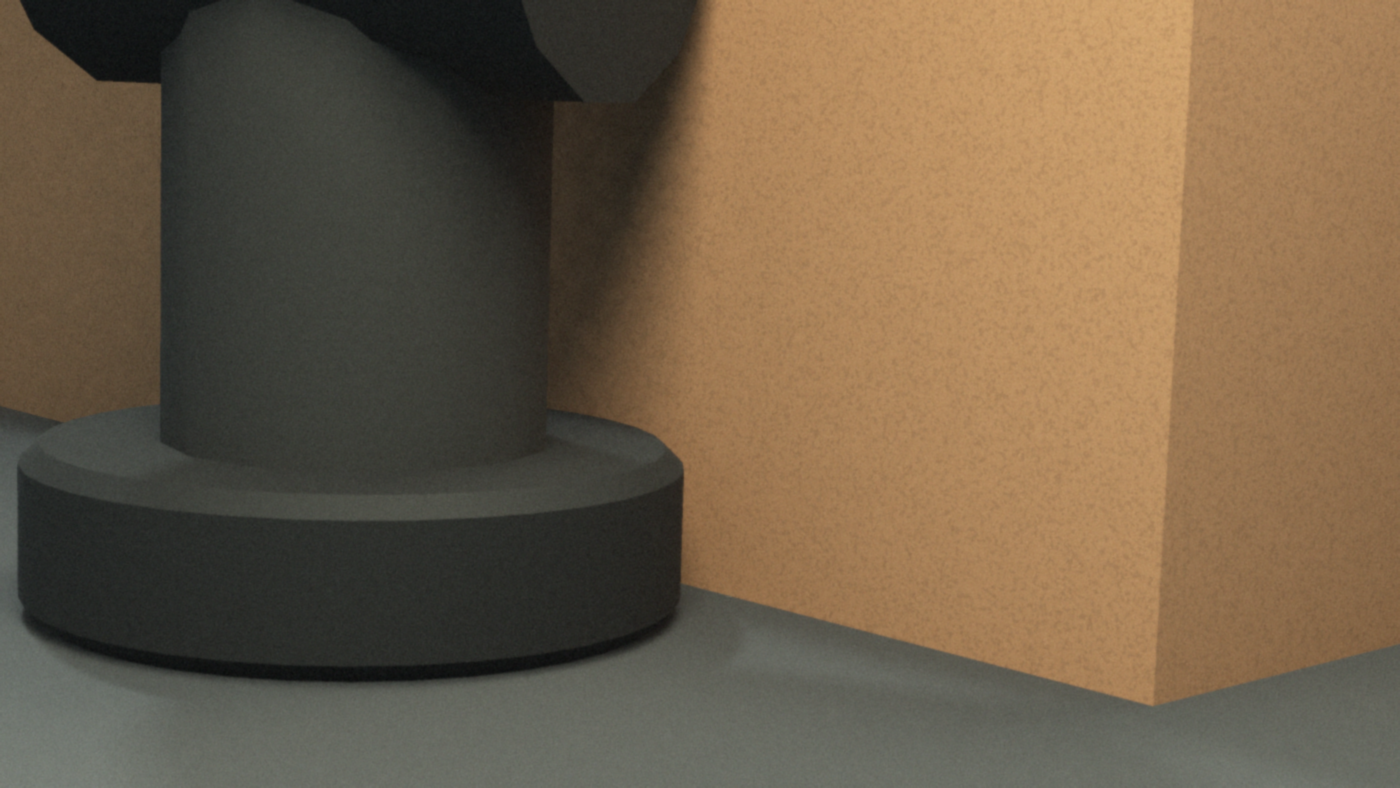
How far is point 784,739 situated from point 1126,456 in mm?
86

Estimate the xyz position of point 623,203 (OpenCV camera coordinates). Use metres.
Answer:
(-0.017, -0.042, 0.570)

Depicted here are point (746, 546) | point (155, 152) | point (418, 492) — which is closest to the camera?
point (418, 492)

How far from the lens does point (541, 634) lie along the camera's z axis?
480 millimetres

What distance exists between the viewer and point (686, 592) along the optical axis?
21.87 inches

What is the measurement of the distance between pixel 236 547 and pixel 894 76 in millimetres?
159

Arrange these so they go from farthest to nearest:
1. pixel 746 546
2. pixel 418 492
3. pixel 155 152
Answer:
pixel 155 152 > pixel 746 546 > pixel 418 492

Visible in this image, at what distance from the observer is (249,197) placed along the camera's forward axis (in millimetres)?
485

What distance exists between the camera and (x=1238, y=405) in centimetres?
47.9

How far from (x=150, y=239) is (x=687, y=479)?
22.6 cm

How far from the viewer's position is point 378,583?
465 millimetres

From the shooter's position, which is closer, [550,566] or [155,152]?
[550,566]

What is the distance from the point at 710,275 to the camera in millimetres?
551

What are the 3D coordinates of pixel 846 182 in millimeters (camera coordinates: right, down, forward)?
(30, -43, 519)

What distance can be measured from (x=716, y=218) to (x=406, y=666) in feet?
0.432

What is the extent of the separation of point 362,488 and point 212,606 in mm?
35

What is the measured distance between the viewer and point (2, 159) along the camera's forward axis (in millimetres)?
777

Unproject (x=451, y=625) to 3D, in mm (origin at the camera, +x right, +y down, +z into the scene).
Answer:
(-46, 43, 470)

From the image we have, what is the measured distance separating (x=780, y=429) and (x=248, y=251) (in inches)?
4.73

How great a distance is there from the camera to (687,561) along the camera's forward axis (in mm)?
563

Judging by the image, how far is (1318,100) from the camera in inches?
19.07

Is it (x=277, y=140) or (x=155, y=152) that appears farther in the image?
(x=155, y=152)
